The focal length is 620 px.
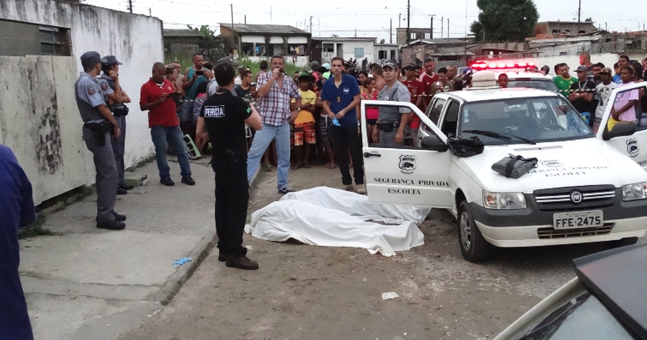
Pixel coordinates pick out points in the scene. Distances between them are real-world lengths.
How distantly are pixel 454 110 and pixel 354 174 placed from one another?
2.47 metres

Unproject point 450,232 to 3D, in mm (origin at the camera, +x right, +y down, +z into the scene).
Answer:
(1517, 740, 7313)

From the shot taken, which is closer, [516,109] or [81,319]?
[81,319]

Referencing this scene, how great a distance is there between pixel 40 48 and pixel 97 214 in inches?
95.6

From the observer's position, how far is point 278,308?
5168mm

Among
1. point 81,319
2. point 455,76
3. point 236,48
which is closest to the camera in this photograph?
point 81,319

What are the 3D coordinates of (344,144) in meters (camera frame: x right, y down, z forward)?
(0.33, -0.39, 9.51)

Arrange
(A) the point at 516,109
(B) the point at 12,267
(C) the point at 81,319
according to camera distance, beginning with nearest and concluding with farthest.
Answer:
1. (B) the point at 12,267
2. (C) the point at 81,319
3. (A) the point at 516,109

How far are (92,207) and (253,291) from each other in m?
3.45

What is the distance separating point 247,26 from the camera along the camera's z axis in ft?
233

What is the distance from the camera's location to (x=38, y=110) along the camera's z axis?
7493 mm

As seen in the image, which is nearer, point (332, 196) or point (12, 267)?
point (12, 267)

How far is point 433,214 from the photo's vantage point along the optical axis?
26.5ft

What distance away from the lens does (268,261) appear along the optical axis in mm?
6404

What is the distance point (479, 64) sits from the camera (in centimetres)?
1300

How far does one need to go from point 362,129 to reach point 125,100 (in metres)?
3.32

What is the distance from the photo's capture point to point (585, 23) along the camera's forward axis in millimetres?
72564

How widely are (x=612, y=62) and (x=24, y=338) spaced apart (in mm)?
27956

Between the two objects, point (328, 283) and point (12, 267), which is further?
point (328, 283)

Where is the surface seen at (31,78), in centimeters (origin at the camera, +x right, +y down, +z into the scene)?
(-347, -108, 739)

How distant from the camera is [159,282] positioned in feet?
18.2

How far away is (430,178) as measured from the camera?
22.1 ft

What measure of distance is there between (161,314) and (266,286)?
1.03 m
